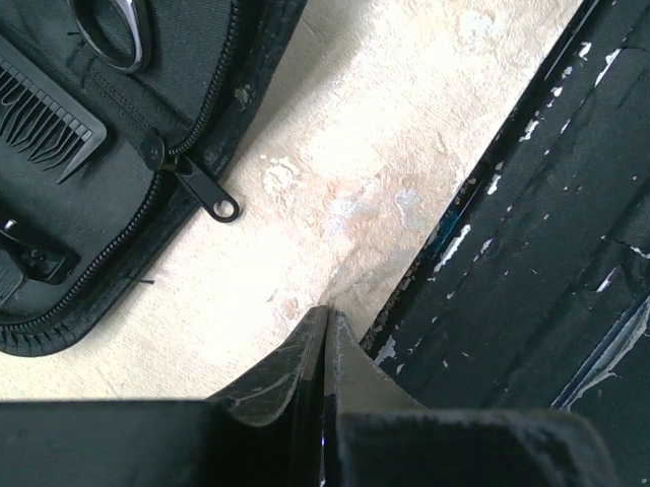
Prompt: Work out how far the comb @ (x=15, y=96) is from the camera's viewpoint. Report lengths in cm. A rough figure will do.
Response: About 14cm.

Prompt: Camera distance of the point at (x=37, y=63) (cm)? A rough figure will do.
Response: It's about 14cm away.

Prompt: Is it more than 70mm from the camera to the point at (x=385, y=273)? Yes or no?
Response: Yes.

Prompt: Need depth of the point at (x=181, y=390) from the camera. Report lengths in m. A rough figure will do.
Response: Close to 0.16m.

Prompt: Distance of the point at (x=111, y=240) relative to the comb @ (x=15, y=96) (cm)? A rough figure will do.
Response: Somewhere around 5cm.

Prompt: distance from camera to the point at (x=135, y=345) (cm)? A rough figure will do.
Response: The point at (x=135, y=345) sits about 16cm away.

